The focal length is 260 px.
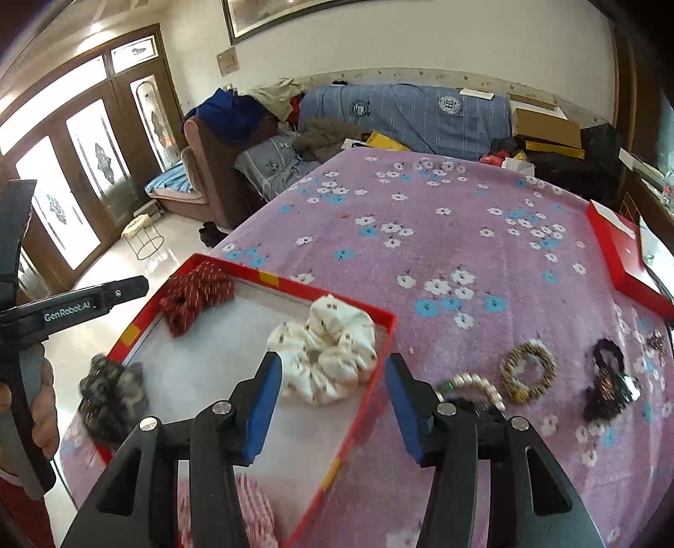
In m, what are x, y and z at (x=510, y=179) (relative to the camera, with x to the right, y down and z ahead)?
(0.362, -0.227, 0.399)

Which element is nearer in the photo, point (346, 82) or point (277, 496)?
point (277, 496)

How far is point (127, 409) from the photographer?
0.538 ft

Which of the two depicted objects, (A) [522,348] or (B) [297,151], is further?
(B) [297,151]

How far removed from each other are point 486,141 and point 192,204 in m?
2.199

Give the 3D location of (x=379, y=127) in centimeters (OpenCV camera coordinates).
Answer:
(28.6, -99.8, 133.2)

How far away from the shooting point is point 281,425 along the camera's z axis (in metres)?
0.183

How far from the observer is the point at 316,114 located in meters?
1.508

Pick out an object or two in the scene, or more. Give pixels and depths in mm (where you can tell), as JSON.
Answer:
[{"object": "purple floral bedspread", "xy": [421, 219], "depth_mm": 348}, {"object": "pearl bracelet", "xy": [468, 382]}, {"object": "gold beaded bracelet", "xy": [526, 371]}, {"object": "red tray", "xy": [381, 314], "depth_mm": 218}, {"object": "red lid", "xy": [623, 257]}]

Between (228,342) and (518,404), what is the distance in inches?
10.91

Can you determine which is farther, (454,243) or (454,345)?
(454,243)

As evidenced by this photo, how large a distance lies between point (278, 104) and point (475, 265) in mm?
1881

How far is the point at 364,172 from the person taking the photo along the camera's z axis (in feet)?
1.543

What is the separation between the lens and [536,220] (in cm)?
32.0

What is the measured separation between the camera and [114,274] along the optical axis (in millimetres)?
1876

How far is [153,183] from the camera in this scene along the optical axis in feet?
7.179

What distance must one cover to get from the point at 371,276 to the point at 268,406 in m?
0.213

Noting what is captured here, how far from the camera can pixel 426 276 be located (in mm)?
275
